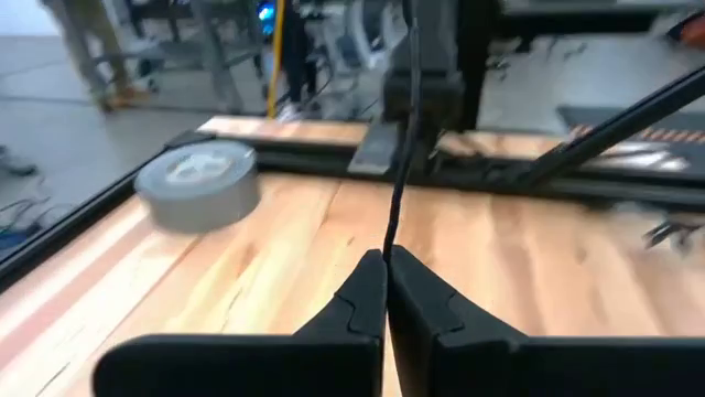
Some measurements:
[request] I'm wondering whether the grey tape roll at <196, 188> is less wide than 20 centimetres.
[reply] Yes.
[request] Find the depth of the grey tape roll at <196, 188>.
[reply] Looks like 0.392 metres.
